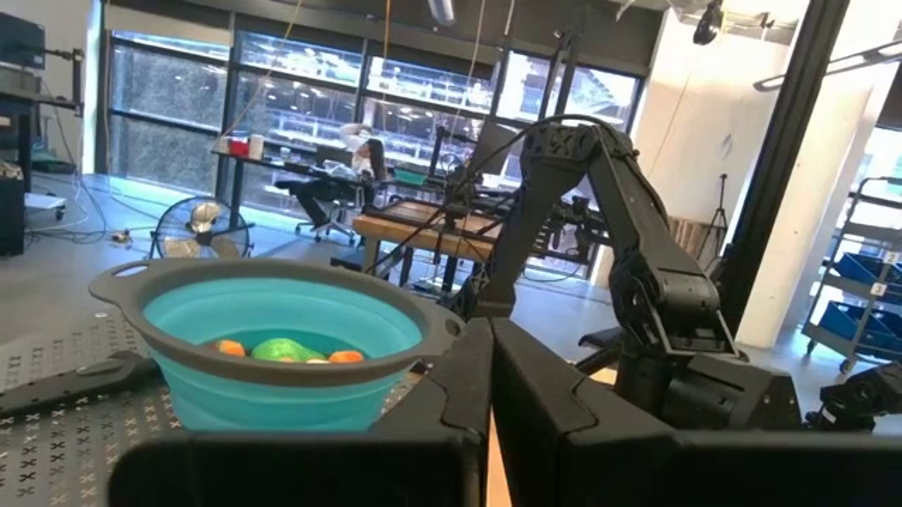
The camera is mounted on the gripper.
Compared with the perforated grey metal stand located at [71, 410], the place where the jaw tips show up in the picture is higher.
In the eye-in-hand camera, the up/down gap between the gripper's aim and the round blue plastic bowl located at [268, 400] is 10.1 cm down.
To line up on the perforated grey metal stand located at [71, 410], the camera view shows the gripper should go down.
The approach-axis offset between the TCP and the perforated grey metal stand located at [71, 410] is 13.5 cm.
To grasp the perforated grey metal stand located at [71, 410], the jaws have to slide left.
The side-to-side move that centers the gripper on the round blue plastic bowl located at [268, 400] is 11.1 cm to the left.
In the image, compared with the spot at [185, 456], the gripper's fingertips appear higher.
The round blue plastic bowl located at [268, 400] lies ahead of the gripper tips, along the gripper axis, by 10.7 cm.
